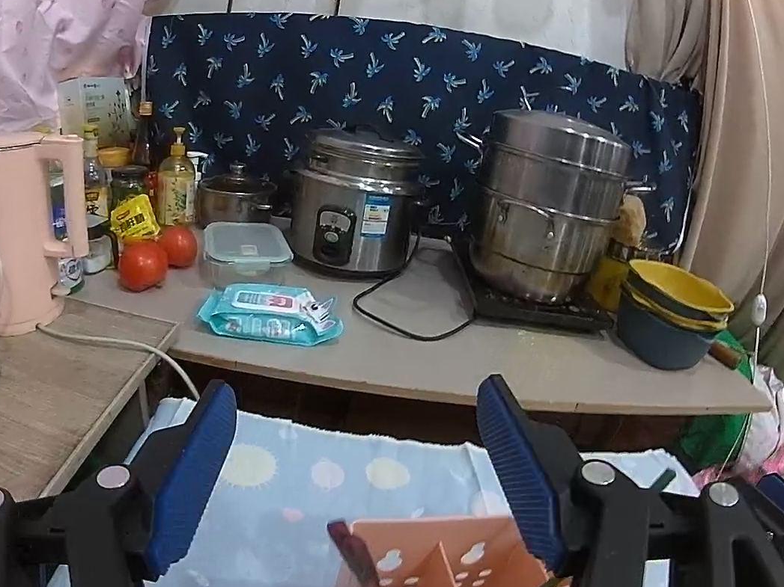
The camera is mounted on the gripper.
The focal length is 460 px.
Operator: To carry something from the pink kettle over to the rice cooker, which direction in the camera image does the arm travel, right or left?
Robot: right
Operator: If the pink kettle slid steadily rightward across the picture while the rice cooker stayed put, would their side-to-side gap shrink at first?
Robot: yes
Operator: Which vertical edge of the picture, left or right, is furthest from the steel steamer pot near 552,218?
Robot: left
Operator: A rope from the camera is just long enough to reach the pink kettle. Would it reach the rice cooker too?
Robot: no
